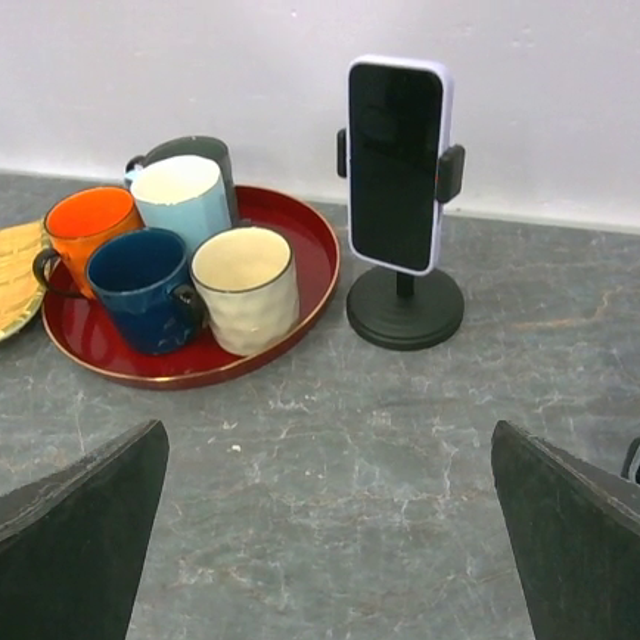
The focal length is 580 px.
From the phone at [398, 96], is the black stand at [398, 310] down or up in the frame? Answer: down
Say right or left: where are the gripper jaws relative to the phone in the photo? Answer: left
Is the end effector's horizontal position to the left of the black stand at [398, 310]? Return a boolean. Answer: True
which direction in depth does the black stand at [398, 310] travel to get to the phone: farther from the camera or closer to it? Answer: closer
